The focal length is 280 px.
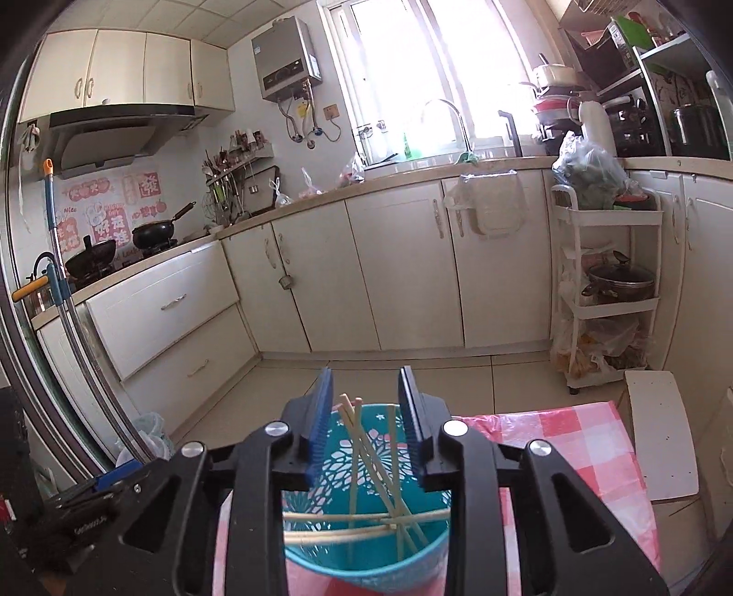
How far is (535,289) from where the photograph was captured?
103.8cm

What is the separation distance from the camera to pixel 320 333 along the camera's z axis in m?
1.475

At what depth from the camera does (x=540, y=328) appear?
1.104m

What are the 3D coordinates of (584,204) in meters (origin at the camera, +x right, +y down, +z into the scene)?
(0.665, -0.316, 0.628)

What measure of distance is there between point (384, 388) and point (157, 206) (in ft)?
5.882

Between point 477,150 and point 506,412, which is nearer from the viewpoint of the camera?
point 506,412

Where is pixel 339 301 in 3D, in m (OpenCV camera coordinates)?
(-0.128, -0.031, 1.345)

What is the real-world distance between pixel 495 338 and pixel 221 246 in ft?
4.852

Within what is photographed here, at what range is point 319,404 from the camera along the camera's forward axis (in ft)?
0.316

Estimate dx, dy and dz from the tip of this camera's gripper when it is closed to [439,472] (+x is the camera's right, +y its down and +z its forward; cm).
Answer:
(2.0, 1.0, -6.0)

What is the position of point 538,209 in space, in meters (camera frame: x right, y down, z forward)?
(0.663, -0.381, 0.898)

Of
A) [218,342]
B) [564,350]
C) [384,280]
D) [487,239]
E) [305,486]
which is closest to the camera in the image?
[305,486]

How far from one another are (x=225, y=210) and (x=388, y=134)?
1197mm

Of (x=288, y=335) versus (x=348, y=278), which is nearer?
(x=348, y=278)

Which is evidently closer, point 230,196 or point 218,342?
point 218,342

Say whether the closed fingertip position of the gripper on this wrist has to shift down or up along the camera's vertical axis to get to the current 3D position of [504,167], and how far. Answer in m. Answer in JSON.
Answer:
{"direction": "up", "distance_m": 0.511}

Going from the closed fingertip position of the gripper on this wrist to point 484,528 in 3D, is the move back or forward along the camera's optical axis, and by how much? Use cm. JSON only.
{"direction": "back", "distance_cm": 8.2}

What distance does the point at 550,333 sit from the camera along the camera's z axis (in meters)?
1.078

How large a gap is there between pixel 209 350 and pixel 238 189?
3.617 ft

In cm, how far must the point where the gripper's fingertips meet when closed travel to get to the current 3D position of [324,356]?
140.2

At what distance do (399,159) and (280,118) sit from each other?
2.747ft

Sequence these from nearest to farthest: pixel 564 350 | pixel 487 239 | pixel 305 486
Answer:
pixel 305 486
pixel 564 350
pixel 487 239

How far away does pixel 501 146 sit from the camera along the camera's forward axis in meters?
1.265

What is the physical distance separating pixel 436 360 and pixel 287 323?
813 mm

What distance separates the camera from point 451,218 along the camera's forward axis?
1.024 m

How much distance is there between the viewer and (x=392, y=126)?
1443 millimetres

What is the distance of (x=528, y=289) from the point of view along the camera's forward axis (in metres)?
1.048
